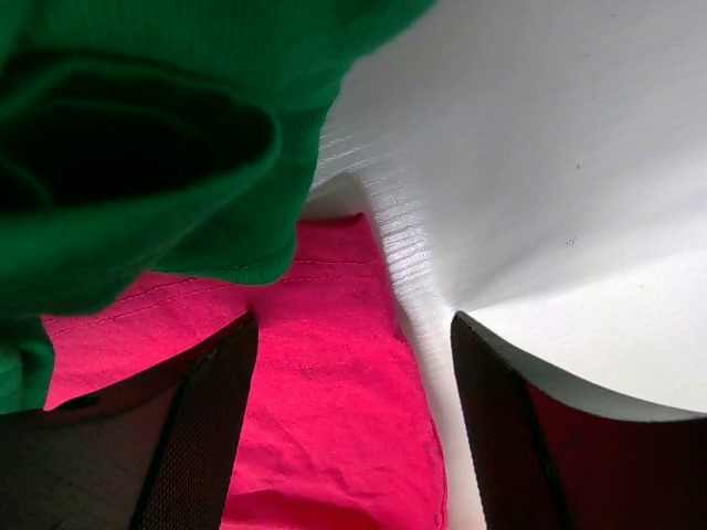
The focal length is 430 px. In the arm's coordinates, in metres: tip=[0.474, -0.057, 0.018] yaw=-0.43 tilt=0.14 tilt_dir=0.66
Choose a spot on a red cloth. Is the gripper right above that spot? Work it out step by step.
Red cloth: pixel (339, 452)
Where the gripper would land: (351, 319)
Offset right in the image ≈ -0.007 m
Offset up in the image ≈ -0.087 m
Image right, in the arm's axes = (cos(yaw), sin(yaw)) = (cos(-0.43), sin(-0.43)) = (0.909, -0.417)
Image up, in the arm's axes = (-sin(yaw), cos(yaw)) = (0.417, 0.909)
Move = offset right × image right + offset up × image up = -0.007 × (0.909, -0.417) + (-0.087) × (0.417, 0.909) = (-0.043, -0.076) m
Target = tip + move = (0.474, -0.057) + (-0.043, -0.076) = (0.431, -0.133) m
Length of the move = √((-0.043)² + (-0.076)²) = 0.087 m
Lined up (within 0.02 m)? 0.087 ≥ 0.02, so no
